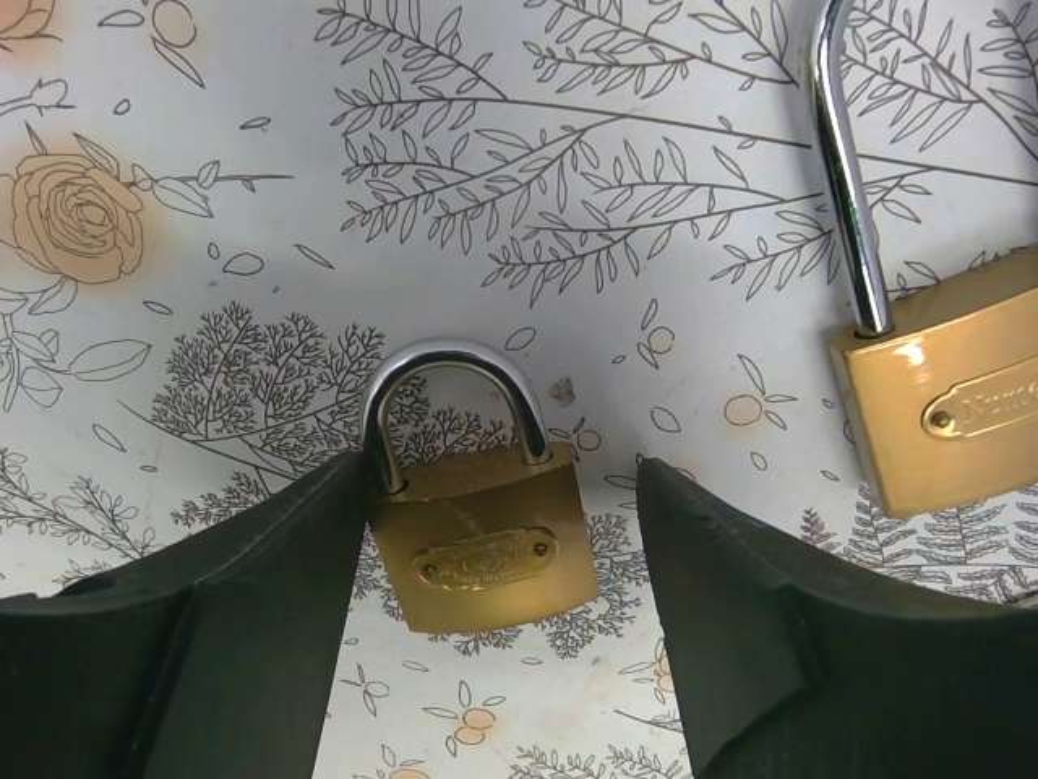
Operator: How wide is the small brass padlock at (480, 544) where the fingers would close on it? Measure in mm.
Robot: Approximately 43 mm.
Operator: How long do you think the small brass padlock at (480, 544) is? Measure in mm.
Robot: Probably 69 mm.
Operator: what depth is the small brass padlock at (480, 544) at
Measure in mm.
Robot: It's roughly 141 mm from the lens.
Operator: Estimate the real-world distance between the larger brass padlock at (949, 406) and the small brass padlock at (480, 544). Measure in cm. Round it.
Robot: Just about 10 cm.
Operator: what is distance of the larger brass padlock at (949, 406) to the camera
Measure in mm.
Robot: Its depth is about 126 mm.
